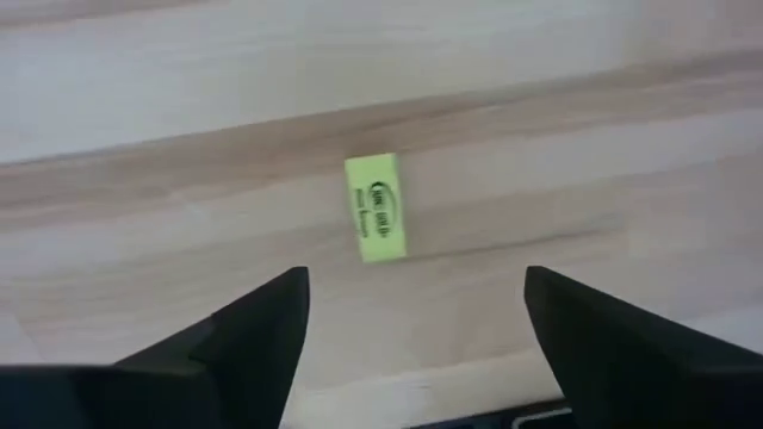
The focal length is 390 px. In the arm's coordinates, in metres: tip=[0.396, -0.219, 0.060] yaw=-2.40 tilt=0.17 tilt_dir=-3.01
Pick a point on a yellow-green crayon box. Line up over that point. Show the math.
Yellow-green crayon box: pixel (372, 171)
Going straight down, the gripper lands at: (391, 208)
Gap right in the image ≈ -0.008 m
Gap up in the image ≈ 0.017 m
Image right, in the arm's axes = (cos(yaw), sin(yaw)) = (cos(-2.40), sin(-2.40)) = (-0.737, -0.675)
Image up, in the arm's axes = (-sin(yaw), cos(yaw)) = (0.675, -0.737)
Move = gap right × image right + gap up × image up = -0.008 × (-0.737, -0.675) + 0.017 × (0.675, -0.737) = (0.017, -0.007) m
Goal = tip + move = (0.396, -0.219) + (0.017, -0.007) = (0.413, -0.226) m
Distance to move = √(0.017² + (-0.007)²) = 0.018 m
Already lined up (within 0.02 m)? 0.018 < 0.02, so yes
